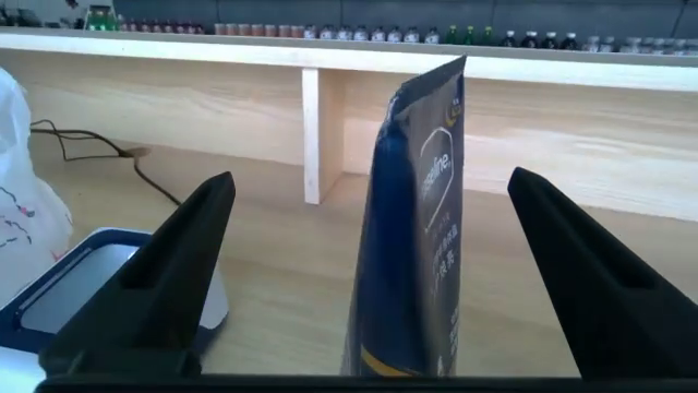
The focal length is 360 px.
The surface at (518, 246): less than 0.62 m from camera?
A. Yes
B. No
A
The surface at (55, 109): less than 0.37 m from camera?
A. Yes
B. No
B
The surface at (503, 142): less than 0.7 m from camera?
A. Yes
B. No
A
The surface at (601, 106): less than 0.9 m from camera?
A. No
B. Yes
B
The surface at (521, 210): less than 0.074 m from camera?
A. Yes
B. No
B
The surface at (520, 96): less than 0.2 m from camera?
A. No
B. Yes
A
